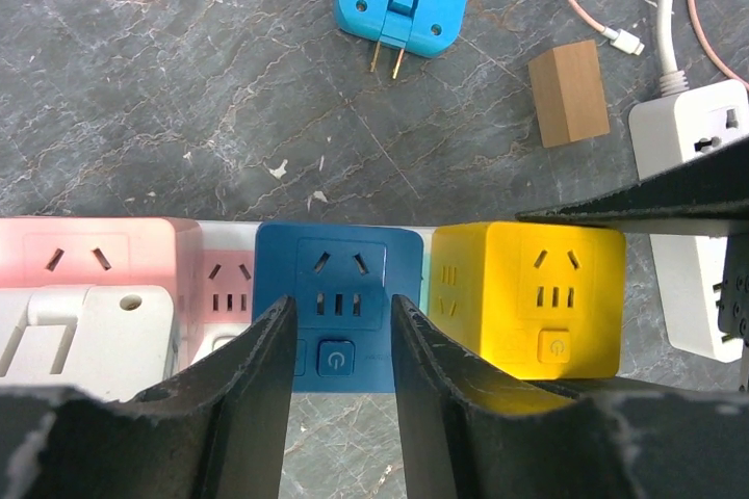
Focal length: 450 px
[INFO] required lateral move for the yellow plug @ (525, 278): Right.
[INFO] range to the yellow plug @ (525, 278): 167 mm.
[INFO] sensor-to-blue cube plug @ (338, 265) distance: 154 mm.
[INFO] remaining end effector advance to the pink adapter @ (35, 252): 7 mm.
